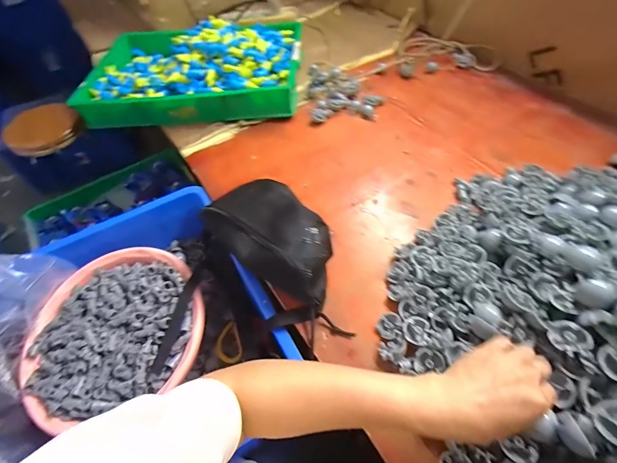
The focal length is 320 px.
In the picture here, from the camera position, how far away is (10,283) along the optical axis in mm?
606

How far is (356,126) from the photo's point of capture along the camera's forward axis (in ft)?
2.584

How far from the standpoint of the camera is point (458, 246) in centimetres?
51.2

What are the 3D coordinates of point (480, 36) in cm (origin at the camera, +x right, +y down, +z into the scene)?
(44.2, -50.1, 83.2)

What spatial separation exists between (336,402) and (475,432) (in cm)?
12.6

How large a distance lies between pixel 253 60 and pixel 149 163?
725 millimetres

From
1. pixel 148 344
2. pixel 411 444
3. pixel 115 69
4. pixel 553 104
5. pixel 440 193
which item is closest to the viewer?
pixel 411 444

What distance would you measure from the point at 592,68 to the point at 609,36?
0.067 meters

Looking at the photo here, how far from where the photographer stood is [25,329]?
618 mm

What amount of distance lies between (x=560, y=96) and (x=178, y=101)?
93.4 centimetres

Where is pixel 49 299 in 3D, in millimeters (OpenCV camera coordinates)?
(-518, 136, 648)

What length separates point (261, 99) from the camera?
764mm

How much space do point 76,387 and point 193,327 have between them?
22.0cm

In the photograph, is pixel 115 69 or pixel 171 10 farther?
pixel 171 10

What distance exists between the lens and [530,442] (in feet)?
1.178

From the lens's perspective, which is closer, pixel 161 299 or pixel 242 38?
pixel 161 299

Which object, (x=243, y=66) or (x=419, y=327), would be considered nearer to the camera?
(x=419, y=327)

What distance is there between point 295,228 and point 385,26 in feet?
3.440

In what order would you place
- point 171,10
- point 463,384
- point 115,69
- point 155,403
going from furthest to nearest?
point 171,10 > point 115,69 > point 463,384 > point 155,403

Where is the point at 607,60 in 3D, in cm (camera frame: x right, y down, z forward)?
(64.2, -36.8, 69.7)

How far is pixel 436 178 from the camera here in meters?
0.655

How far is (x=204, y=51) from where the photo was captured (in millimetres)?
864

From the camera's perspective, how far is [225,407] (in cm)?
28.6
